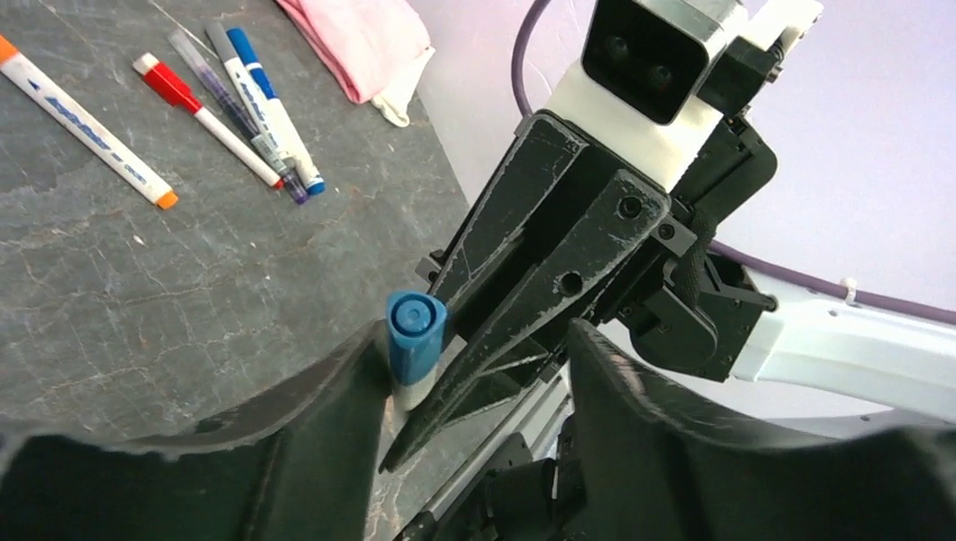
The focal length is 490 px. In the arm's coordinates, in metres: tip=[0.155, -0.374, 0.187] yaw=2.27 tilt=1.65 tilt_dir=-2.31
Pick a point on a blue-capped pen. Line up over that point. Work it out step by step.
Blue-capped pen: pixel (310, 175)
Spot straight below the gripper: (453, 344)
Gap right in the picture ≈ -0.005 m
Gap up in the picture ≈ 0.241 m
Picture right, in the arm's axes = (cos(yaw), sin(yaw)) = (cos(2.27), sin(2.27)) = (-0.644, 0.765)
Picture up, in the arm's axes = (-sin(yaw), cos(yaw)) = (-0.765, -0.644)
Move = gap right × picture right + gap up × picture up = -0.005 × (-0.644, 0.765) + 0.241 × (-0.765, -0.644) = (-0.181, -0.159) m
New position = tip + move = (0.155, -0.374) + (-0.181, -0.159) = (-0.026, -0.533) m
Distance to move = √((-0.181)² + (-0.159)²) = 0.241 m
Lined up before the move (within 0.02 m)? 0.241 ≥ 0.02, so no
